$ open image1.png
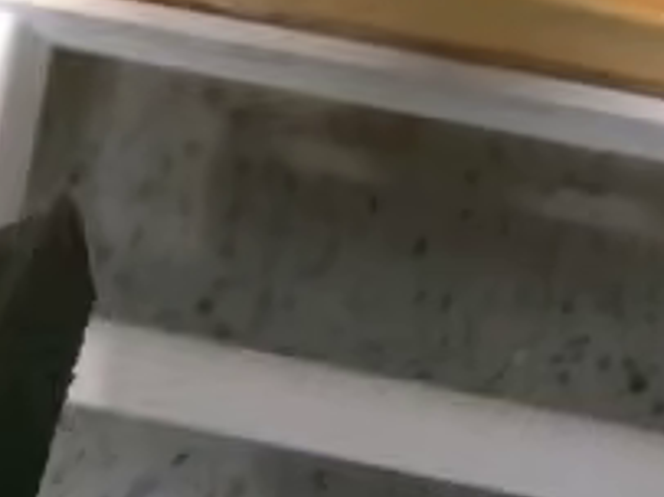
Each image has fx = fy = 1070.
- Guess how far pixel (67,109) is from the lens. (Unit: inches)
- Approximately 7.7 inches.
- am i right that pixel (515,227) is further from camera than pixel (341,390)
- Yes
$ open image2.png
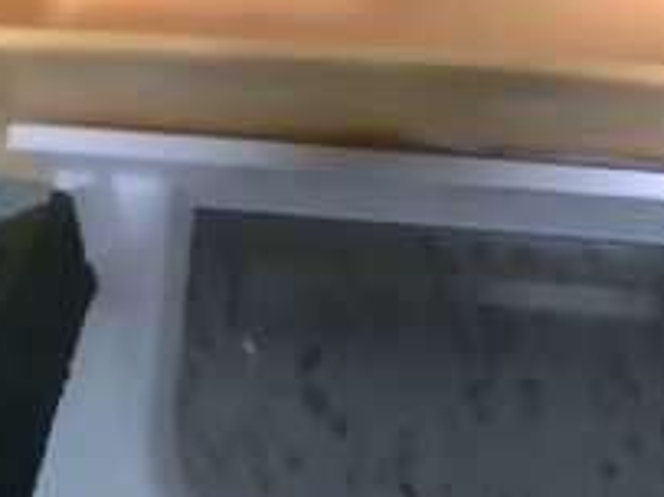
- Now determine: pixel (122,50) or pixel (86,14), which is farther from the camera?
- My answer is pixel (86,14).
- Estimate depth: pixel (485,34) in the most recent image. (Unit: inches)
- Somewhere near 5.7 inches.
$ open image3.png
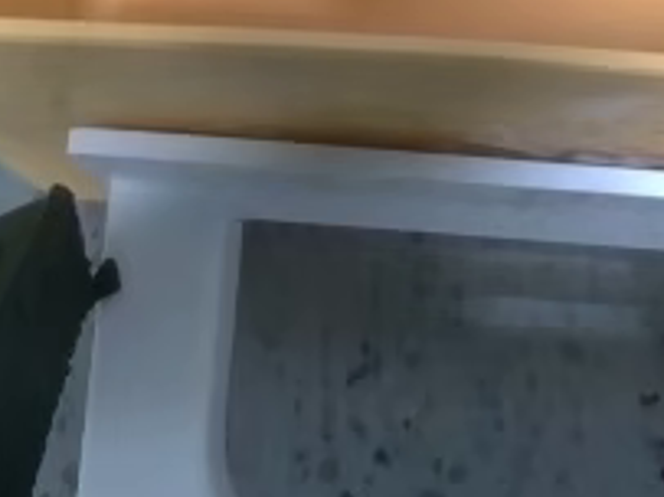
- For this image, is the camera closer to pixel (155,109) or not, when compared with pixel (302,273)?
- Yes
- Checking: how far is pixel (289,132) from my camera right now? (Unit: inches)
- Around 4.7 inches.
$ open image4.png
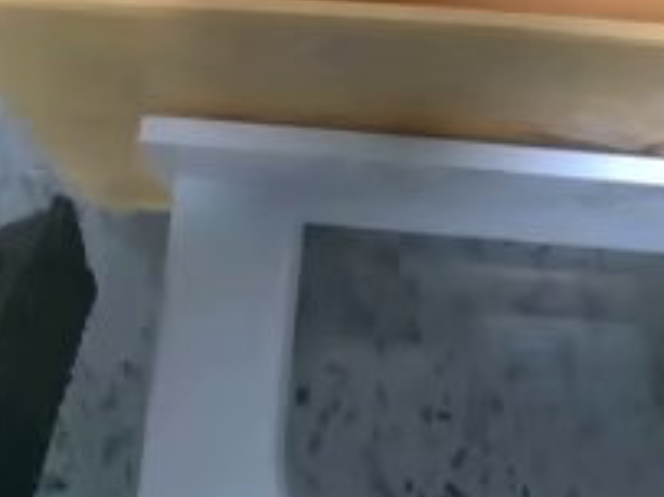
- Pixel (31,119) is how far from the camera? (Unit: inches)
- Close to 4.9 inches.
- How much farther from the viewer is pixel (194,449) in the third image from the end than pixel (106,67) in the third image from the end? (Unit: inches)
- Estimated 2.4 inches.
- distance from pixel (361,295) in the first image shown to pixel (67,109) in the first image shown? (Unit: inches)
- Looks like 2.5 inches.
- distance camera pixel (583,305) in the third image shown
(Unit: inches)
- I'd say 6.6 inches.
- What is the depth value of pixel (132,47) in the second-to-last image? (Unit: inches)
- I'd estimate 4.0 inches.
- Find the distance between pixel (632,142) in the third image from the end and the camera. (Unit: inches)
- Looks like 4.5 inches.
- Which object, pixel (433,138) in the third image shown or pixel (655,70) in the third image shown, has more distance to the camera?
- The more distant is pixel (433,138) in the third image shown.
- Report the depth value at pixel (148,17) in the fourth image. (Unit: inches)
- Maybe 4.0 inches.
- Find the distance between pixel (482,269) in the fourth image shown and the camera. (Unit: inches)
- Roughly 6.6 inches.
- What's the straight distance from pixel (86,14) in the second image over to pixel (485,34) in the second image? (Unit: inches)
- 2.1 inches or so.
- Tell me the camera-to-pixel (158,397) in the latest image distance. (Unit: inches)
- I'd estimate 5.1 inches.
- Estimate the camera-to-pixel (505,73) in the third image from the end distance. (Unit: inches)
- That's 3.9 inches.
